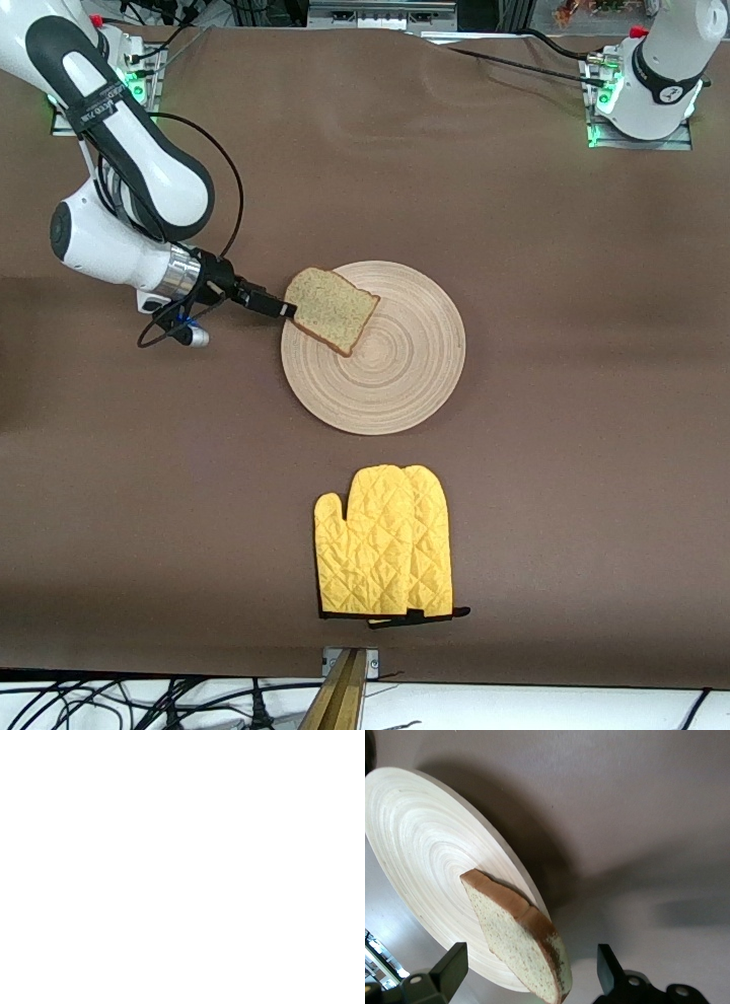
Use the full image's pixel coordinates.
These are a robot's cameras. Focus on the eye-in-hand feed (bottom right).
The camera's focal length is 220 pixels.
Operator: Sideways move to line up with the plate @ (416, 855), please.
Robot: Approximately 0.164 m left.
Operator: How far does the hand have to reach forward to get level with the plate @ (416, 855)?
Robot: 0.137 m ahead.
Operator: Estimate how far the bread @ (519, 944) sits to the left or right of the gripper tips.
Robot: Just about 0.014 m left.
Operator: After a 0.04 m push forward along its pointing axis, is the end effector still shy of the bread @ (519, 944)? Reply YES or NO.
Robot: NO
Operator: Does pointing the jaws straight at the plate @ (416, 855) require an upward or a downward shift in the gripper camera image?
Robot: Up, in the camera frame.
